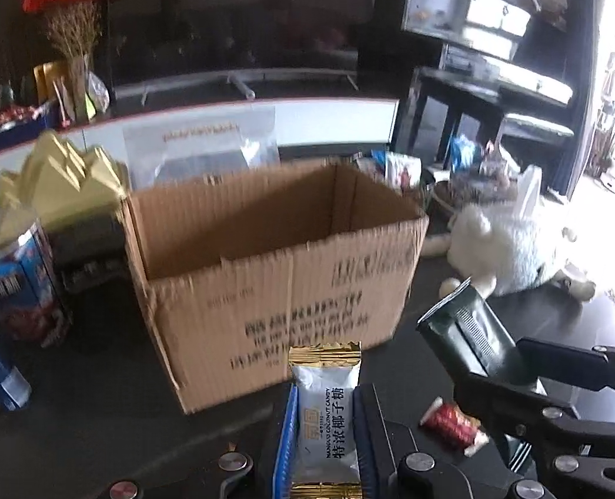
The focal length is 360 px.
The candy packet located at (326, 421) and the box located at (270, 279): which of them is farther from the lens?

the box

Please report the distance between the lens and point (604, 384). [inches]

~4.5in

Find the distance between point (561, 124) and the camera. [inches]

~65.4in

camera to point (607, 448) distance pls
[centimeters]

~6.7cm

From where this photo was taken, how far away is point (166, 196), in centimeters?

~31.9cm

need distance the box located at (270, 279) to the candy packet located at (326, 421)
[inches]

~5.6in

